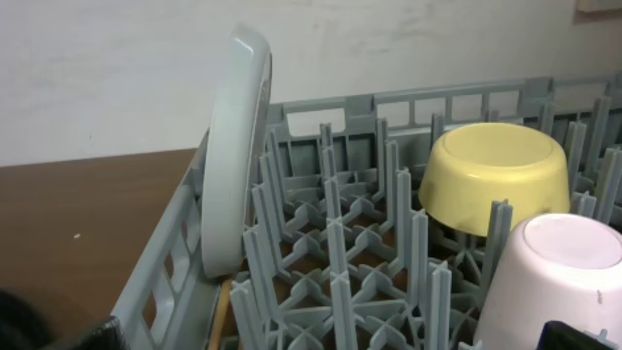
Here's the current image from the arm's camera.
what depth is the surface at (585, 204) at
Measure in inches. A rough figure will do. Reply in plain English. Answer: The camera is separated from the surface at (585, 204) by 10 inches.
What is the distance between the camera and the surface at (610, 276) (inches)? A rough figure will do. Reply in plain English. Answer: The surface at (610, 276) is at a depth of 7 inches.
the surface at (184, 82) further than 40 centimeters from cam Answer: Yes
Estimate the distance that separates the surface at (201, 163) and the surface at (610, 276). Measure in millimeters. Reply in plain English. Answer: The real-world distance between the surface at (201, 163) and the surface at (610, 276) is approximately 292 millimeters.
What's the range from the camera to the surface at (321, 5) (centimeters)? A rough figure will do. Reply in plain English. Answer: The depth of the surface at (321, 5) is 56 centimeters.
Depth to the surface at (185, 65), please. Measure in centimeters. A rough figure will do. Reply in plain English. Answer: The surface at (185, 65) sits 60 centimeters from the camera.
